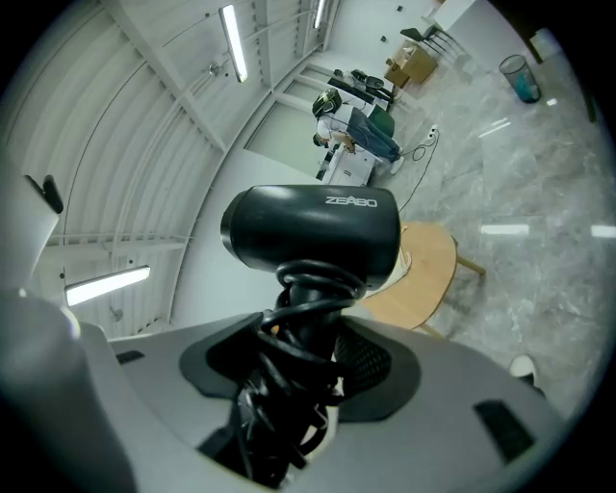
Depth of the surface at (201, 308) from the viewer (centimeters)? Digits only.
243.5
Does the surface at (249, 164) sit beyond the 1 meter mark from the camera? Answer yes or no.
yes
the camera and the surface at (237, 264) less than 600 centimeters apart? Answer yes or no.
yes
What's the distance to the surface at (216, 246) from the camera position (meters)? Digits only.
2.434
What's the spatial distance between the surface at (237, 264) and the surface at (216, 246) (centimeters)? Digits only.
51.5
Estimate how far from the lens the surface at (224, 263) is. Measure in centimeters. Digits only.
245.4
